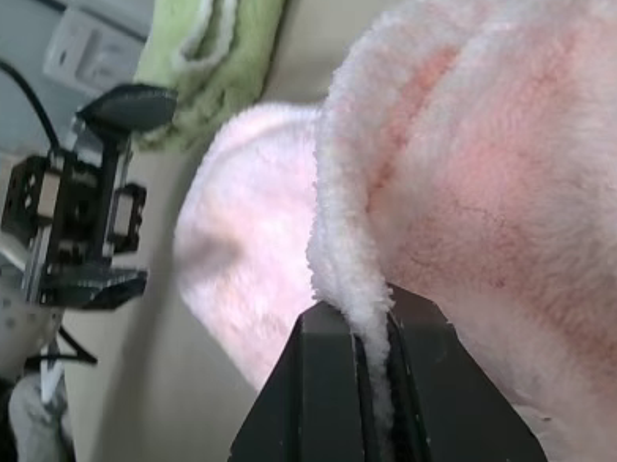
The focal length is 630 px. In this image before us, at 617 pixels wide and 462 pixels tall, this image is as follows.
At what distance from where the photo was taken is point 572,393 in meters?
0.08

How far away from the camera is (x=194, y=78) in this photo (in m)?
0.36

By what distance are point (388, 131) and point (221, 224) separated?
0.07 metres

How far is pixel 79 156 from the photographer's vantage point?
29.5cm

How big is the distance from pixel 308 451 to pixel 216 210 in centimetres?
11.1

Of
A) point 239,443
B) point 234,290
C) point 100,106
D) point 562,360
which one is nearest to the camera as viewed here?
point 239,443

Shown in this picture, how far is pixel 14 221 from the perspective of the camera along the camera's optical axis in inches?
11.09

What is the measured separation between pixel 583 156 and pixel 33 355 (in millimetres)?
365

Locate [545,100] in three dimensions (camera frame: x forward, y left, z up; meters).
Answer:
(0.095, -0.035, 0.020)

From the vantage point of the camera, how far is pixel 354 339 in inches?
2.94

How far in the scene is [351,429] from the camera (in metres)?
0.06

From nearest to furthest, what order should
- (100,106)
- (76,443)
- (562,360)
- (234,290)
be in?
(562,360) < (234,290) < (100,106) < (76,443)

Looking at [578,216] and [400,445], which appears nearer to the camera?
[400,445]

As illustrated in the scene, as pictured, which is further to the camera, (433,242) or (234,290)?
(234,290)

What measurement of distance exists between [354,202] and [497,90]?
0.03 m

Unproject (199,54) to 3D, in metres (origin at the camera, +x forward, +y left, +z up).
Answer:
(0.356, 0.062, 0.100)

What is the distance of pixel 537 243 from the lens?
0.09 metres

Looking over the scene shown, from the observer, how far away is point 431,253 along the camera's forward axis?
0.10 m

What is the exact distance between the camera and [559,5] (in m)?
0.10

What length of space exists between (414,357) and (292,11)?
30.4 cm

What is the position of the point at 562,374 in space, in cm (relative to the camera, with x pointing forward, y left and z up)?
(8.5, -3.5, -2.0)

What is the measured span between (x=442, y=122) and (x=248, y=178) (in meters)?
0.07
